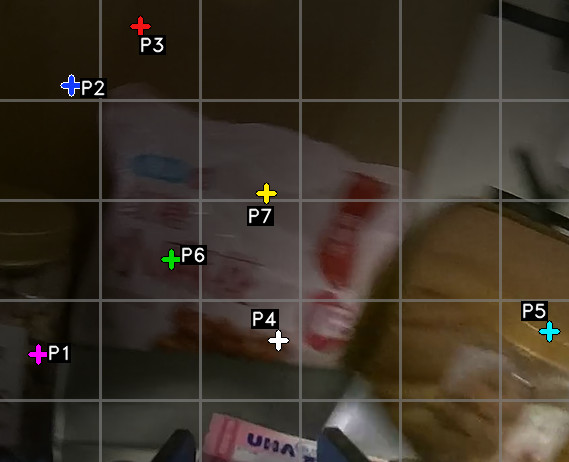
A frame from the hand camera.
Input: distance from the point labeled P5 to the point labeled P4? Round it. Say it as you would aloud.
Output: eight inches
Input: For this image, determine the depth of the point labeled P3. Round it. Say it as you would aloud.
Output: twelve inches
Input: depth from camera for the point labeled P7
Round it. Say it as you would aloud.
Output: thirteen inches
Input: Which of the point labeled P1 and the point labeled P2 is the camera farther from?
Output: the point labeled P2
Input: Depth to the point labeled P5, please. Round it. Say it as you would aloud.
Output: thirteen inches
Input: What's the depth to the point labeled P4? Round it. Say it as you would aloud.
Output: twelve inches
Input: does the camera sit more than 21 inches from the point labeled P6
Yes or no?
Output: no
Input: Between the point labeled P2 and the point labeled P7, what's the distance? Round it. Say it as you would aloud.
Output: six inches
